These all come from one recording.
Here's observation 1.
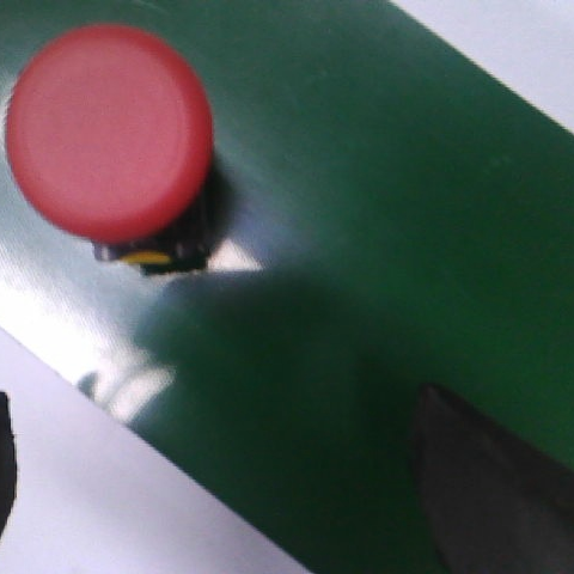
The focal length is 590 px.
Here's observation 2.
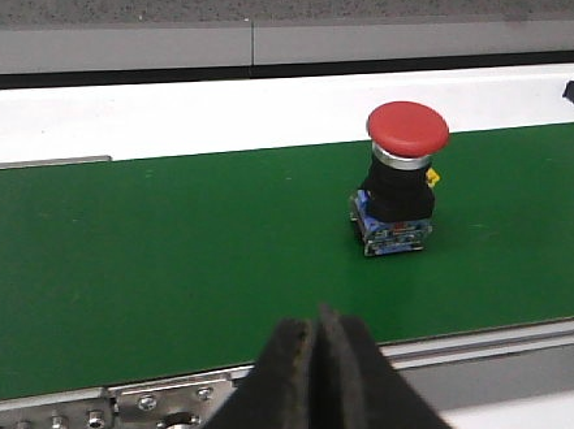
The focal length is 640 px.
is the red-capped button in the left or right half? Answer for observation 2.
Right.
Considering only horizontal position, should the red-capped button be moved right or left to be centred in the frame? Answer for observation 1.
Right.
